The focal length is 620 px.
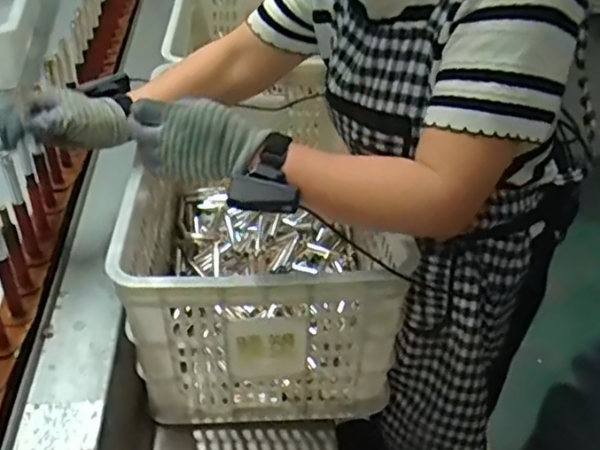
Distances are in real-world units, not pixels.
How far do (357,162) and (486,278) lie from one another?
0.293m

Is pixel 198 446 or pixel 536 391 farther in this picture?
pixel 536 391

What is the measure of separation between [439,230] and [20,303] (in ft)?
1.637

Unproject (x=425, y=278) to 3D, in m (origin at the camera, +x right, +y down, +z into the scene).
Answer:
(0.172, 0.073, 0.860)

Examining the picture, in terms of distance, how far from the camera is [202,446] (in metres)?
0.862

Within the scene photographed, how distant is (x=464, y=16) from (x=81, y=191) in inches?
24.27

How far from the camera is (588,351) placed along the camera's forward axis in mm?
1131

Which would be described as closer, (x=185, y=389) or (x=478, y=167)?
(x=478, y=167)

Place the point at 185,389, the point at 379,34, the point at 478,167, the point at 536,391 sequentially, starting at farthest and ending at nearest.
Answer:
the point at 536,391 → the point at 185,389 → the point at 379,34 → the point at 478,167

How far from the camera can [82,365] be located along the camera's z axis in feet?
2.348

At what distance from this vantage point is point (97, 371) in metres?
0.714

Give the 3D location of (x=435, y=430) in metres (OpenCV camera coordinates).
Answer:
(0.203, 0.309, 0.943)

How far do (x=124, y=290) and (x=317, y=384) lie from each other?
30.0 centimetres

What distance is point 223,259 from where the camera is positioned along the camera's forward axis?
1052mm

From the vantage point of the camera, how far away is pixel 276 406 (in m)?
0.867

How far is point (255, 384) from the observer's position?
2.706ft

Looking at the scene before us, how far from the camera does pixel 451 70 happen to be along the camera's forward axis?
0.627m

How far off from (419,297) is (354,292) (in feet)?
0.669

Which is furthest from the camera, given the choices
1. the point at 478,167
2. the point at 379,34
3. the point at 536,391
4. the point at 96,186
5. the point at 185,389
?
the point at 536,391

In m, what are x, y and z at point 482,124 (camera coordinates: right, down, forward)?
(0.180, -0.099, 0.624)

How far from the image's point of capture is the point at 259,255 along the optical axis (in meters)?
1.061

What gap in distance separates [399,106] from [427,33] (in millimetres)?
88
